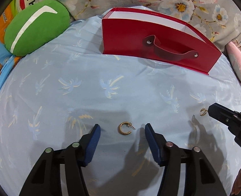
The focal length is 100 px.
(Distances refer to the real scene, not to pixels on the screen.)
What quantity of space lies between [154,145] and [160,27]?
195mm

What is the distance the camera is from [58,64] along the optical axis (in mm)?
198

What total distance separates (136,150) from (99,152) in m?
0.047

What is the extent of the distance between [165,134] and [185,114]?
0.179 ft

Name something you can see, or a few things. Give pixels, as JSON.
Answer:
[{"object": "green round cushion", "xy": [35, 25]}, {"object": "gold hoop earring", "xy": [124, 128]}]

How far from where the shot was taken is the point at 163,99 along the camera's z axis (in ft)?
0.501

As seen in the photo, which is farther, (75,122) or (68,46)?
(68,46)

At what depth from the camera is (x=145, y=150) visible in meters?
0.110

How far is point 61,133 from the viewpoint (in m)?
0.115

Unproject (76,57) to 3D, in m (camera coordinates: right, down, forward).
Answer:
(-0.107, -0.098, 0.208)

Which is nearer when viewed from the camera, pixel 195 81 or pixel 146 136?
pixel 146 136

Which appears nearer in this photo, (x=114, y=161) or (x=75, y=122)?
(x=114, y=161)

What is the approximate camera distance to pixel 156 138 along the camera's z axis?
0.282 ft

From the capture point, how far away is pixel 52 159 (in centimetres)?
5.2

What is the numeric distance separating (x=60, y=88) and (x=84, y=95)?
55mm

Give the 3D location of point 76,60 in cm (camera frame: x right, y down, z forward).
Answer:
(-10.2, -8.7, 20.2)

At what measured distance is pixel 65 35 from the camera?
29.3 cm

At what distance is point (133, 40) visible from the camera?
0.574 feet
